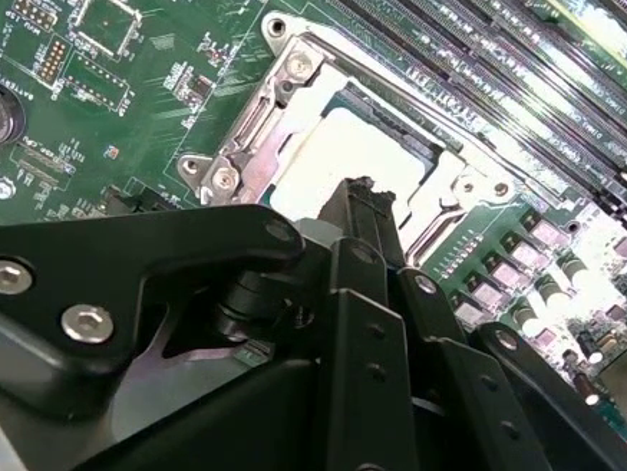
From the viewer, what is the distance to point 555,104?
0.185 meters

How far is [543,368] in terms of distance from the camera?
4.47 inches

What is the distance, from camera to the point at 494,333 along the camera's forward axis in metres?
0.120

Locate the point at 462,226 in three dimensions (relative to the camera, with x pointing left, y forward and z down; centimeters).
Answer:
(-5.4, 20.7, -0.3)

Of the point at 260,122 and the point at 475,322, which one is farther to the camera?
the point at 475,322

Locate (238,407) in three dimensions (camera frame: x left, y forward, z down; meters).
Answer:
(0.010, 0.075, 0.023)

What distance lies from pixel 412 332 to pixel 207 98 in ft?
0.386

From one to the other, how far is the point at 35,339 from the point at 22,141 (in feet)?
0.511

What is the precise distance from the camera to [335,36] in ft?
0.589

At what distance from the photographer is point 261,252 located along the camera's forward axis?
0.105 m

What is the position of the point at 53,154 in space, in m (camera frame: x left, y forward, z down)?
(0.092, 0.201, -0.029)

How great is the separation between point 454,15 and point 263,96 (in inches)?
2.51

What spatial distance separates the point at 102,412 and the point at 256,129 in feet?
0.418

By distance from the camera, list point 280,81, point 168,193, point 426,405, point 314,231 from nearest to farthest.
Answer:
point 426,405 → point 314,231 → point 280,81 → point 168,193

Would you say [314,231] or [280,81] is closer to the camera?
[314,231]

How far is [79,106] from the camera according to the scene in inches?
7.60

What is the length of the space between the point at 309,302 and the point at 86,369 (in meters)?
0.050

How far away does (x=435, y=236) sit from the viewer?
0.204 meters

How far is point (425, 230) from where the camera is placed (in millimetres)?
203

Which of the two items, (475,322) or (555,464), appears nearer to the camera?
(555,464)

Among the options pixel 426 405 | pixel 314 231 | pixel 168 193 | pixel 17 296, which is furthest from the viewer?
pixel 168 193

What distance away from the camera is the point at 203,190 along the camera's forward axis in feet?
0.654

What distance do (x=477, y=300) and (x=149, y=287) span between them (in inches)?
6.11
